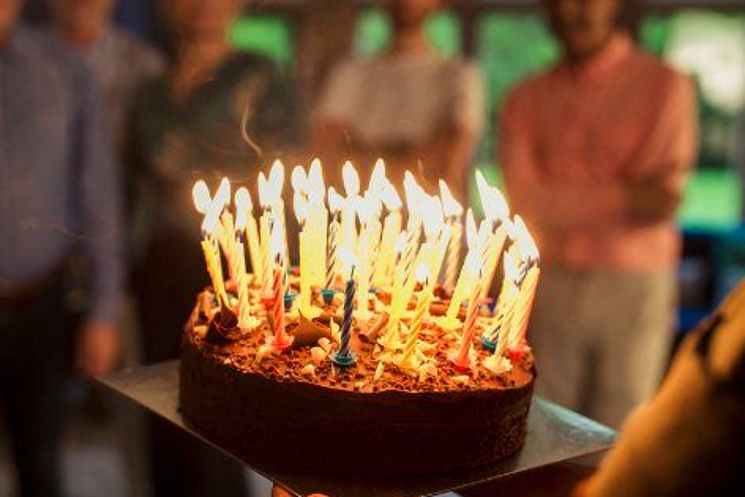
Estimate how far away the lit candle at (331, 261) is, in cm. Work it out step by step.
Edge pixels: (336, 223), (327, 304)
True size ≈ 11.7 cm
Size in pixels = sqrt((336 - 327)^2 + (304 - 223)^2) = 81 px
Focal length ≈ 980 px
Depth = focal length * true size / size in pixels = 980 * 11.7 / 81 = 141.6 cm
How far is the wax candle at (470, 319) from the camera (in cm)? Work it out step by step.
Edge pixels: (477, 279), (458, 368)
True size ≈ 11.0 cm
Size in pixels = sqrt((477 - 458)^2 + (368 - 279)^2) = 91 px
Depth = focal length * true size / size in pixels = 980 * 11.0 / 91 = 118.5 cm
